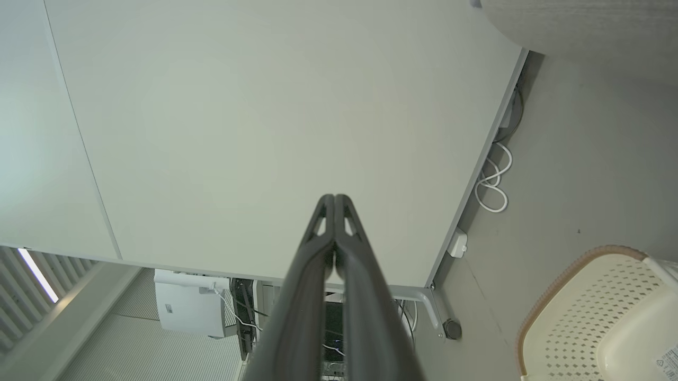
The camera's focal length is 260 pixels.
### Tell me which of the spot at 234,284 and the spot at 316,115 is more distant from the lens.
the spot at 234,284

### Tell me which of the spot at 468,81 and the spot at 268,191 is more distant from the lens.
the spot at 268,191

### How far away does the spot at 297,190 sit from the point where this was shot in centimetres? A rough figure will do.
80 centimeters

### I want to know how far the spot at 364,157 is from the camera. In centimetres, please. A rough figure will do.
75 centimeters

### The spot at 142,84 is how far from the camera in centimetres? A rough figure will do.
64 centimeters

